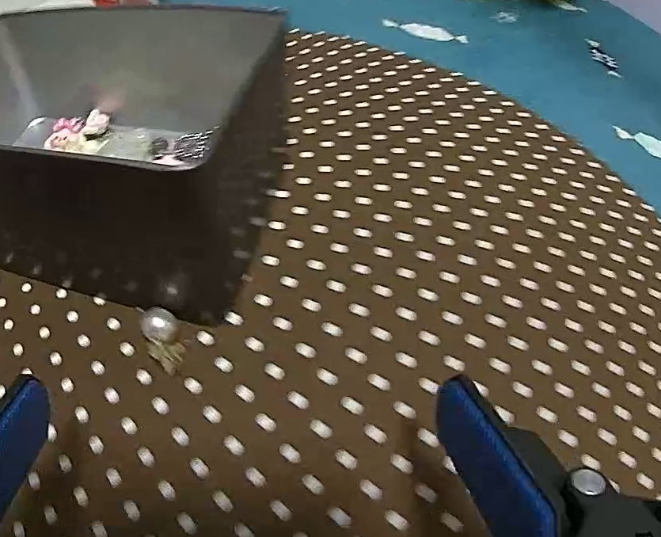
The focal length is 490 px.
Of the box at (x=85, y=218) and the teal bed at (x=558, y=82), the camera is closer to the box.
Between the spot at pixel (x=20, y=512) and the spot at pixel (x=5, y=24), the lens is nearest to the spot at pixel (x=20, y=512).
The distance from the camera to the spot at pixel (x=296, y=92) is 0.24m.
The depth gap between the spot at pixel (x=472, y=424) and the farther spot at pixel (x=573, y=196) is 0.11m.
Between the spot at pixel (x=101, y=237) and the spot at pixel (x=500, y=343), the one more in the foreground is the spot at pixel (x=101, y=237).
The Euclidean distance from the box at (x=85, y=218) to the teal bed at (x=558, y=82) measures 0.93m.
